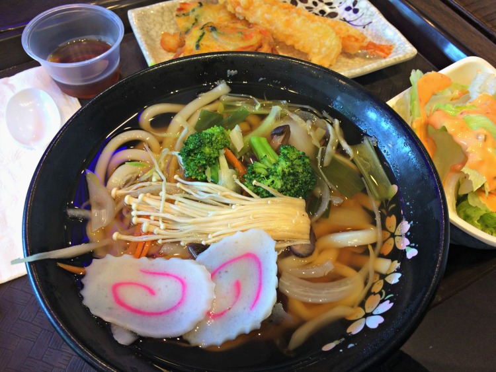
What does the clear plastic cup at (77, 47) measure across, in cm?
Answer:
Something like 6.6 cm.
What does the enoki mushroom at (213, 214) measure across, in cm?
Answer:
Something like 2.7 cm.
What does the broccoli floret at (280, 170) measure across, in cm?
Answer:
Something like 3.0 cm.
